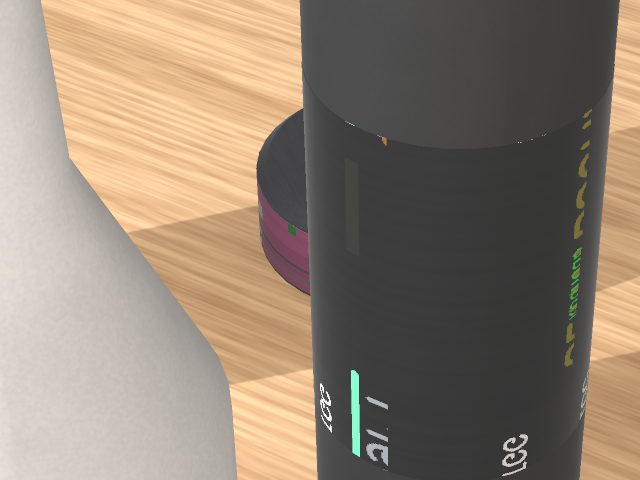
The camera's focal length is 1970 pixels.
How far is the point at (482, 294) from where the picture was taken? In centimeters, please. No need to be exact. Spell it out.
forty-eight centimetres
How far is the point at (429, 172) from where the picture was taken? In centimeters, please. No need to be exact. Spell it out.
forty-six centimetres
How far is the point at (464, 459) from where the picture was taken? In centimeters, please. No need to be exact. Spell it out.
fifty-one centimetres
